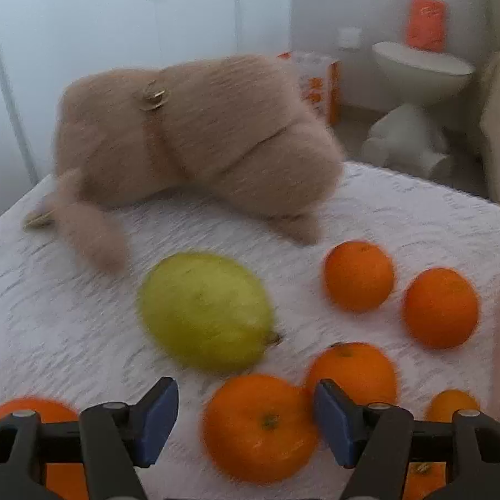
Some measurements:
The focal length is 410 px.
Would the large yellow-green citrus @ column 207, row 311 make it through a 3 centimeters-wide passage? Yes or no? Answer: No
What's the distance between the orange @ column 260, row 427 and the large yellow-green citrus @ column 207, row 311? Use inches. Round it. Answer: They're about 2 inches apart.
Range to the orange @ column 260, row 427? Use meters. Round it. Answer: Looks like 0.15 meters.
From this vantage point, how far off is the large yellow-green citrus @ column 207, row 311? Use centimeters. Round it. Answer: The camera is 18 centimeters from the large yellow-green citrus @ column 207, row 311.
